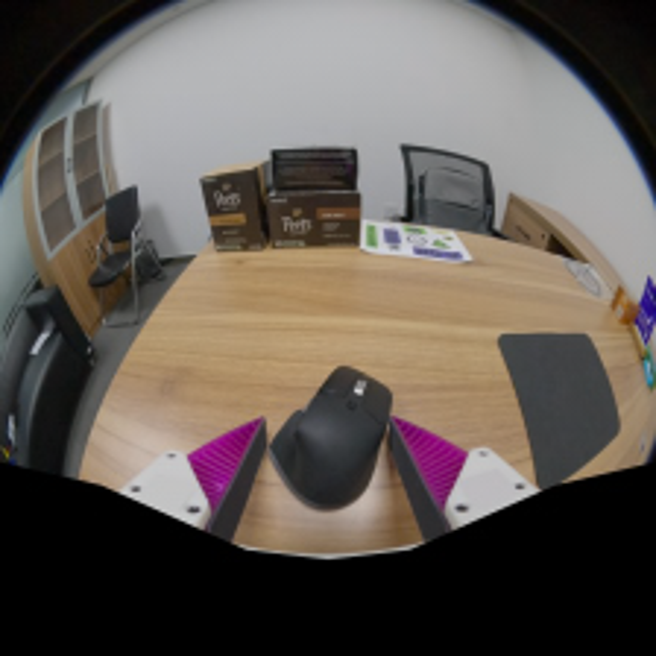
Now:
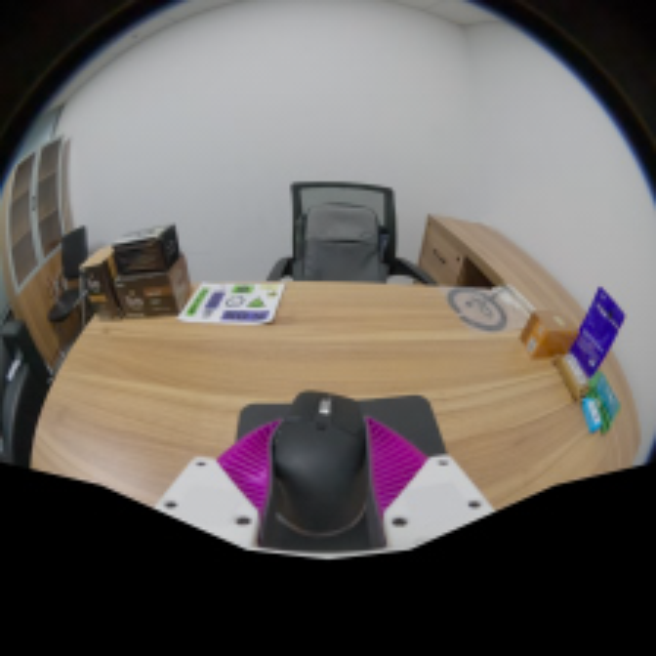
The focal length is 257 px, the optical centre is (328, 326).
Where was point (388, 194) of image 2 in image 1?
[484, 168]
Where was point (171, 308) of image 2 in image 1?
[351, 236]
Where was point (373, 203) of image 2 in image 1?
[473, 174]
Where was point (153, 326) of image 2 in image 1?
[326, 256]
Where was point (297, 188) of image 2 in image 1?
[406, 150]
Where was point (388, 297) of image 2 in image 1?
[533, 256]
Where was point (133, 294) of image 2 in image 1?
[297, 214]
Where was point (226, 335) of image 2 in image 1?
[432, 269]
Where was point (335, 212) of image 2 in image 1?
[450, 176]
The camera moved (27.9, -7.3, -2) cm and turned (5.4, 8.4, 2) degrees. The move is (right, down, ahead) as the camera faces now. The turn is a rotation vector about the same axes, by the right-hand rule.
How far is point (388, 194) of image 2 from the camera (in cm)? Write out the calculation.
In image 1: (484, 168)
Lens distortion: too large to triangulate
Depth by eye ~ 95.2 cm
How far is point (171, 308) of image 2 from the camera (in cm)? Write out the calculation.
In image 1: (351, 236)
Lens distortion: too large to triangulate
Depth by eye ~ 43.5 cm
